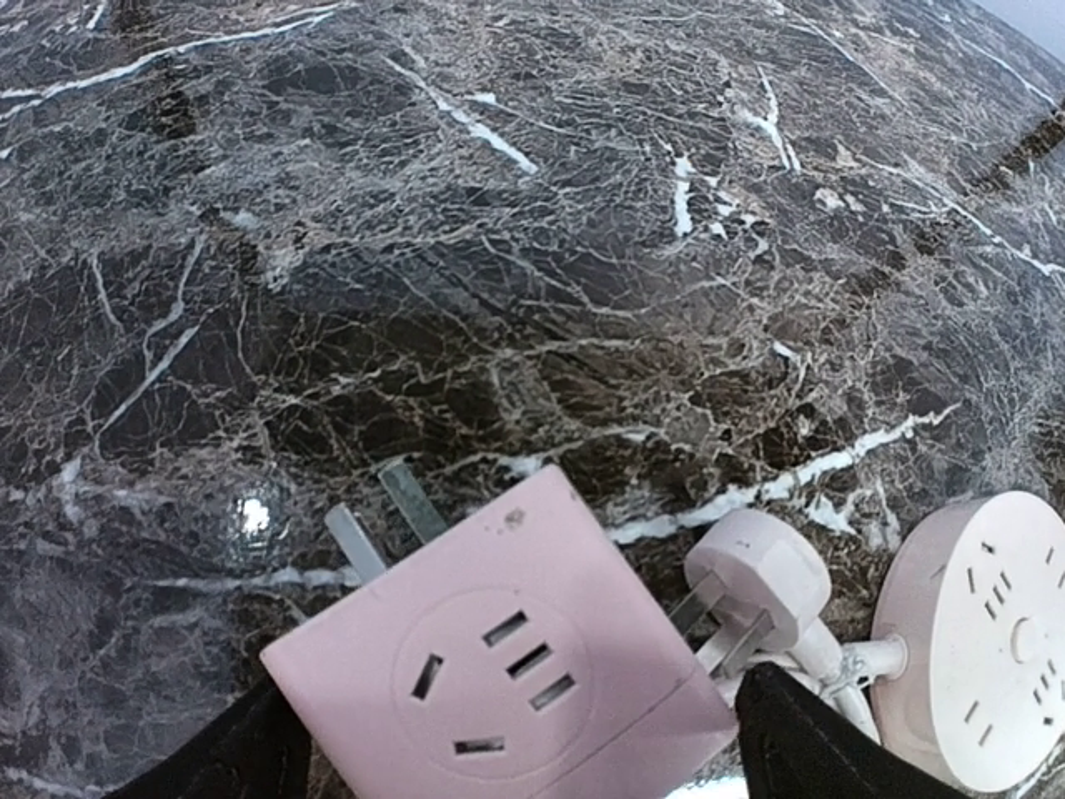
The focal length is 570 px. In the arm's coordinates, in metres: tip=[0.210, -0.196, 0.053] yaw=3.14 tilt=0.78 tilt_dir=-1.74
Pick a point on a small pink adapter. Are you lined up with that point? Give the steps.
Small pink adapter: at (508, 665)
Where the gripper would land if lowered vertically: (532, 704)
Error right in the image ~ -0.006 m
Error up in the image ~ 0.009 m
Image right, in the arm's axes = (cos(yaw), sin(yaw)) = (cos(3.14), sin(3.14)) = (-1.000, 0.002)
Image up, in the arm's axes = (-sin(yaw), cos(yaw)) = (-0.002, -1.000)
Move = error right * image right + error up * image up = -0.006 * (-1.000, 0.002) + 0.009 * (-0.002, -1.000) = (0.006, -0.009) m
Target = tip + move = (0.210, -0.196) + (0.006, -0.009) = (0.216, -0.205) m
Distance to move = sqrt(0.006**2 + (-0.009)**2) = 0.011 m
Lined up (within 0.02 m)? 0.011 < 0.02, so yes
